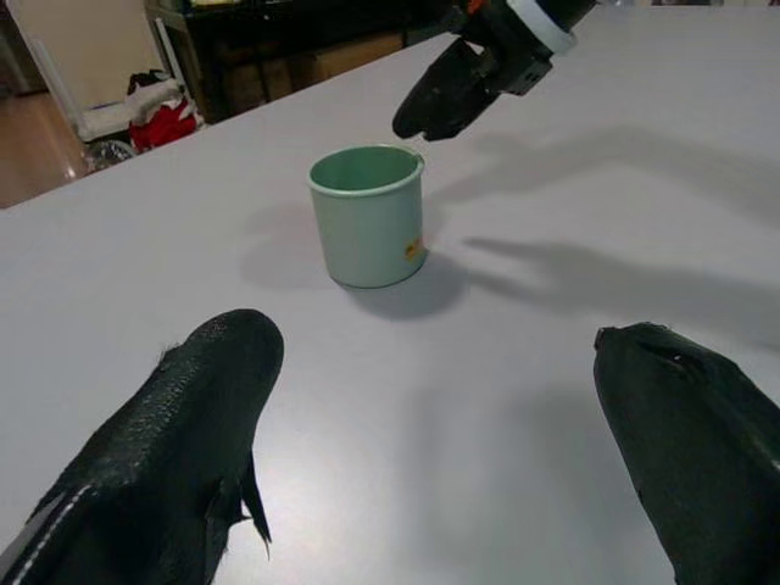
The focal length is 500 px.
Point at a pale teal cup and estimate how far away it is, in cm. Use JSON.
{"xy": [369, 228], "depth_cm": 31.1}
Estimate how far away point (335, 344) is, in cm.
30.8
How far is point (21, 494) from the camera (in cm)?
24.1
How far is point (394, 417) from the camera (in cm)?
26.3
